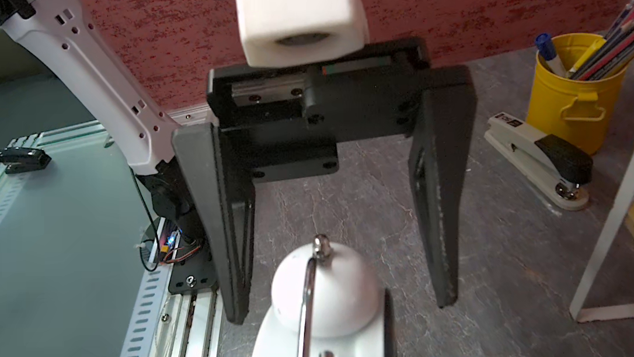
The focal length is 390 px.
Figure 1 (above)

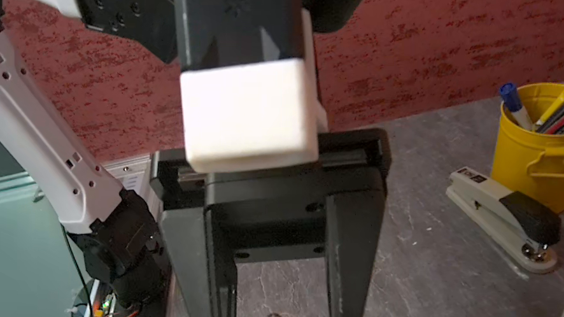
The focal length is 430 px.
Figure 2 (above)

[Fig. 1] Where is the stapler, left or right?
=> right
